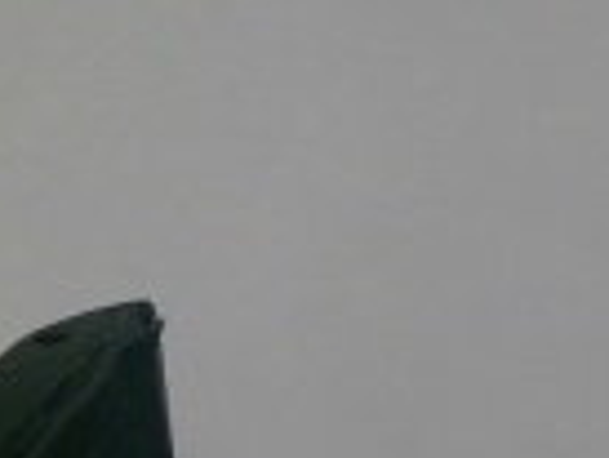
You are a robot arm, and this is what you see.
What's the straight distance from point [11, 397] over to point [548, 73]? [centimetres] I get 22.8cm.
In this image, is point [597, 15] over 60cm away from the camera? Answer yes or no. No
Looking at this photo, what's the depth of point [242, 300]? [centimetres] It's roughly 19.6cm from the lens.
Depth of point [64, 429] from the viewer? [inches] About 3.0in.
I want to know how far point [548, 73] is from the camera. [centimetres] The depth is 27.9cm.
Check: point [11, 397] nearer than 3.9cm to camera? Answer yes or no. No
